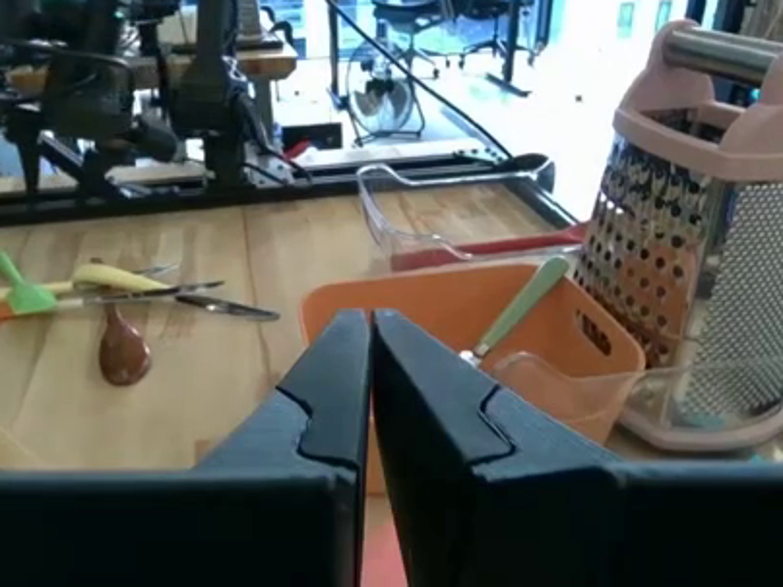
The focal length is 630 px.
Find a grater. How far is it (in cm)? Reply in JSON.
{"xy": [694, 256], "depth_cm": 36.1}
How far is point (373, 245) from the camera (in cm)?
69.5
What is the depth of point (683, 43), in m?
0.390
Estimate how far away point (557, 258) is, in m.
0.466
